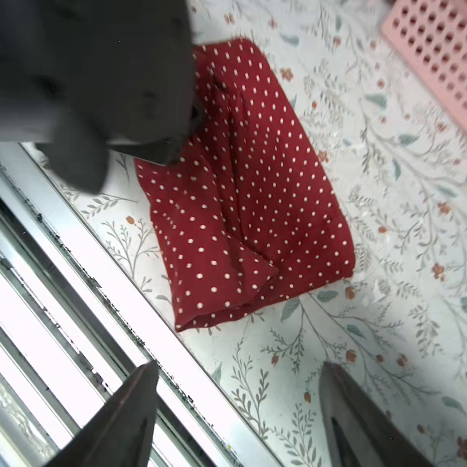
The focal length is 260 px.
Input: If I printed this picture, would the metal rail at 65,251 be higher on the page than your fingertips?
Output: yes
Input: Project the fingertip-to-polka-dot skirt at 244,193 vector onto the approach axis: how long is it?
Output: around 20 cm
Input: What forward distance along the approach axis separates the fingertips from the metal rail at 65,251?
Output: around 14 cm
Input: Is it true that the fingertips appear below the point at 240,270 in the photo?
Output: yes
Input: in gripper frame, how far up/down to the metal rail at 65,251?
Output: down 3 cm
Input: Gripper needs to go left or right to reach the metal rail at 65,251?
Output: left
